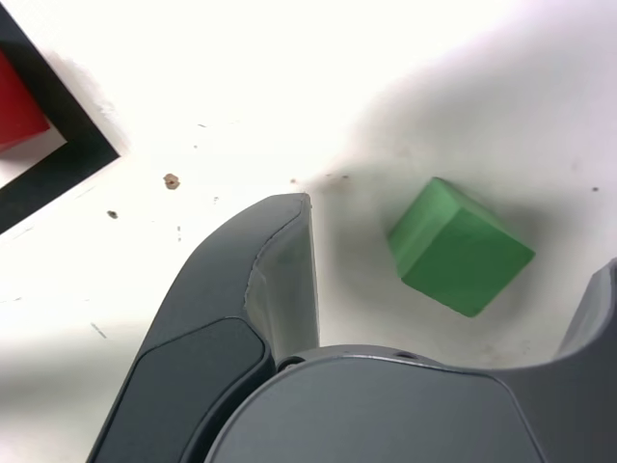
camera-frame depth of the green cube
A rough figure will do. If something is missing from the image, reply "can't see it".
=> 15cm
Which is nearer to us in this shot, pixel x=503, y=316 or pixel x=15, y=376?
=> pixel x=503, y=316
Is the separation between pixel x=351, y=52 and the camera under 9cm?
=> no
